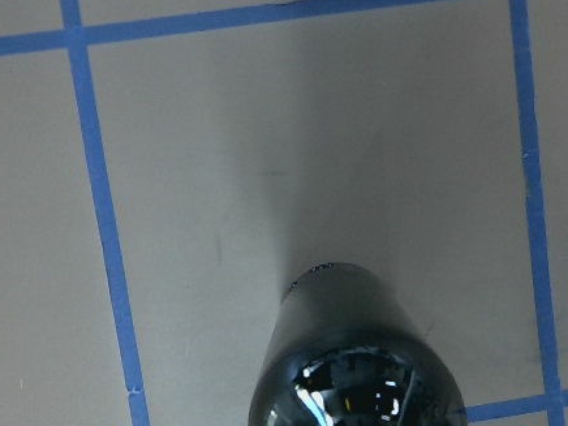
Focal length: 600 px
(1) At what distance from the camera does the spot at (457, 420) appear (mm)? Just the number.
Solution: 193
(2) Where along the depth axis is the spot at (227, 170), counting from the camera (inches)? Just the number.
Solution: 13.3
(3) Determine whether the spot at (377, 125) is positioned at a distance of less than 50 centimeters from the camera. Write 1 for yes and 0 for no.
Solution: 1
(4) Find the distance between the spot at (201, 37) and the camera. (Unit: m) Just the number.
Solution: 0.331
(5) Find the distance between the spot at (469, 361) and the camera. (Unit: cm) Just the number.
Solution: 34.2
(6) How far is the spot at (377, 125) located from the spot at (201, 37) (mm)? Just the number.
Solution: 106
